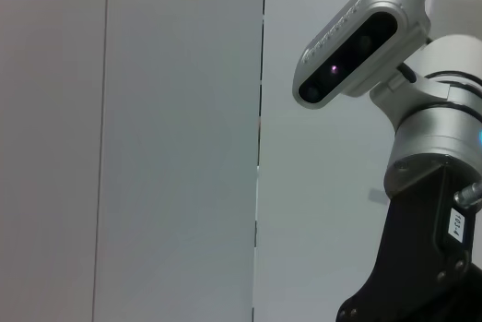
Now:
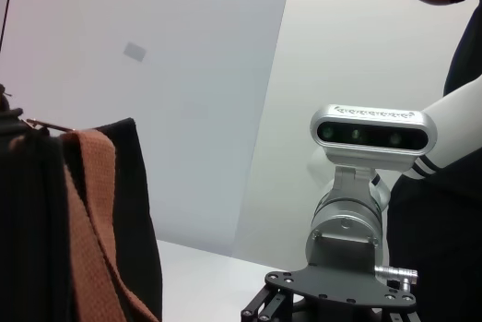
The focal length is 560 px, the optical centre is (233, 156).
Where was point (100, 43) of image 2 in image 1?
[344, 193]
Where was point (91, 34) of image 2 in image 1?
[334, 186]
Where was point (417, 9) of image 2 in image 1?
out of view
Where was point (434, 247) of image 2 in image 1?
out of view
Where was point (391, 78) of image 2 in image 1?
out of view
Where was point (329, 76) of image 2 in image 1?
out of view
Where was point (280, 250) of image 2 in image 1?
out of view
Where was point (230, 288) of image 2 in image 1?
out of view
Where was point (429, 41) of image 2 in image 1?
out of view
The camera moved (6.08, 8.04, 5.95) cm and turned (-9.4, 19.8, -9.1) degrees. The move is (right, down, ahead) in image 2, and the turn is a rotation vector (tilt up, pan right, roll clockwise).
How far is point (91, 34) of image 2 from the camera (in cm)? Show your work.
Match in image 1: (334, 186)
Lens distortion: small
Corrected for the turn = (334, 186) rotated by (9.4, -19.8, 9.1) degrees = (140, 93)
Disparity in y = 93 − 34 = 59 px
Pixels from centre = 93 − 156 = -63 px
Depth = (focal length × move down − pixels from centre × move ahead) / disparity = (560 × 8.04 − (-63) × 5.95) / 59 = (4502.4 − (-374.85)) / 59 = 4877.25 / 59 = 82.7 cm
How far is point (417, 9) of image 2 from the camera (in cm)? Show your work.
Match in image 1: out of view, so can't triangulate
Estimated depth ≈ 173.7 cm
